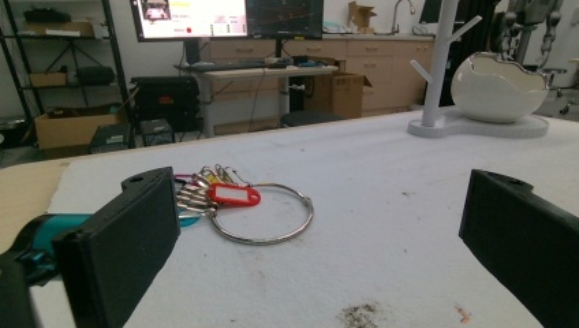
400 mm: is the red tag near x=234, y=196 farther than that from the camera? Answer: no
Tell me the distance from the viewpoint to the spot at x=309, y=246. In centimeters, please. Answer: Approximately 21.0 cm.
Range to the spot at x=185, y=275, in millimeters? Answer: It's roughly 183 mm from the lens.
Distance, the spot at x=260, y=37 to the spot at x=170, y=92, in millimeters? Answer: I'd say 997 mm.
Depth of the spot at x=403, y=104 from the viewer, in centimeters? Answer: Depth: 314.4 cm.
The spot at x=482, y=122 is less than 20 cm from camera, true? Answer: no
